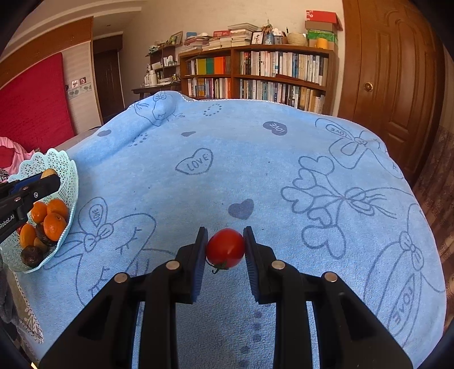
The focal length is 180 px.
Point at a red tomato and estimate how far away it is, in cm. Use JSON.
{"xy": [226, 247], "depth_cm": 10.4}
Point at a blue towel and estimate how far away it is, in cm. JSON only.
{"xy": [255, 170], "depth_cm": 27.8}
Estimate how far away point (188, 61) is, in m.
1.604
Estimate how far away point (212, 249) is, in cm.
10.6
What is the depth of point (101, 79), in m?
3.487
